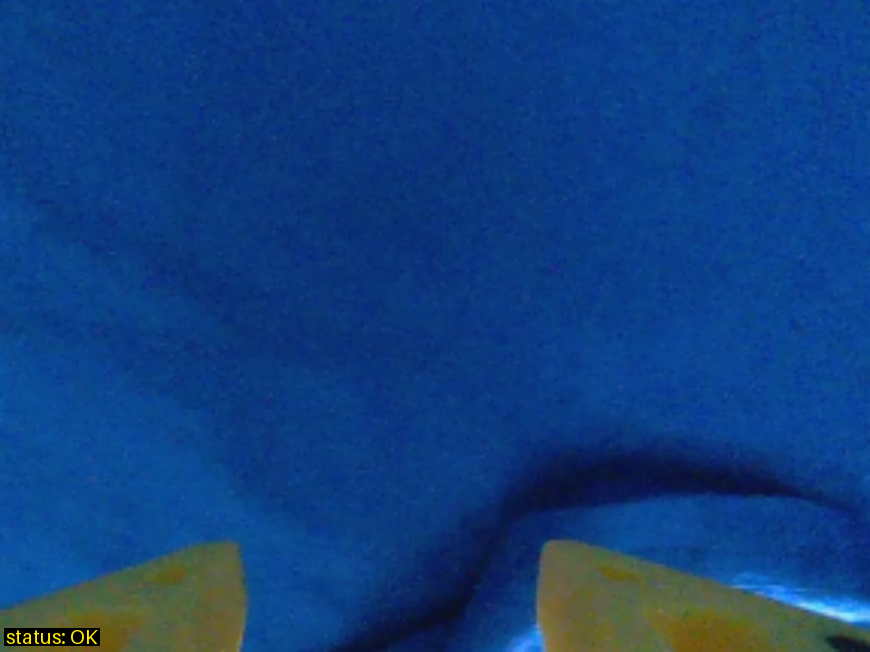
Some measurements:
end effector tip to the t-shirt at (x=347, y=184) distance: 2.5 inches
